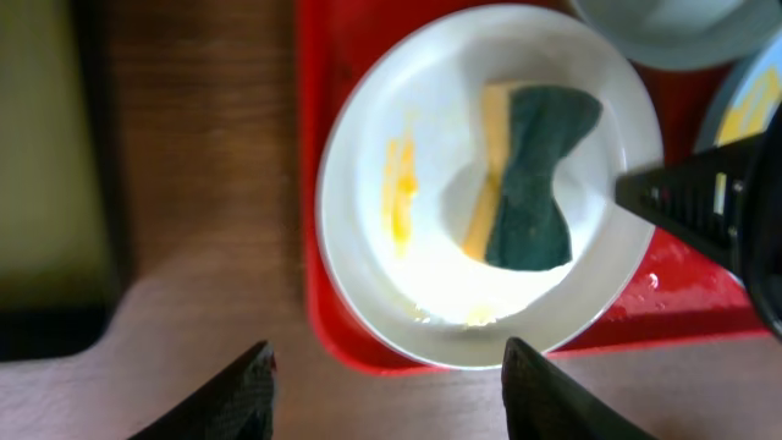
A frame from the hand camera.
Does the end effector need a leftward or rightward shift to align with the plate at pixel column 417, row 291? right
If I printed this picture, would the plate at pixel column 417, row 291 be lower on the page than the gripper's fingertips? no
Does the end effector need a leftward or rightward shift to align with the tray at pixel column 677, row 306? right
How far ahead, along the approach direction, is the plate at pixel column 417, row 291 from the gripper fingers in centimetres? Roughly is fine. 12
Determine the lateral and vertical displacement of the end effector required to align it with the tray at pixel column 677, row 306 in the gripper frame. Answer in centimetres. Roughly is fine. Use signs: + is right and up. (19, -10)
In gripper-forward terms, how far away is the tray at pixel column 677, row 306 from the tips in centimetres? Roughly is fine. 14
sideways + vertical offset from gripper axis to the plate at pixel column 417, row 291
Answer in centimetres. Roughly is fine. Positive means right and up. (2, -6)
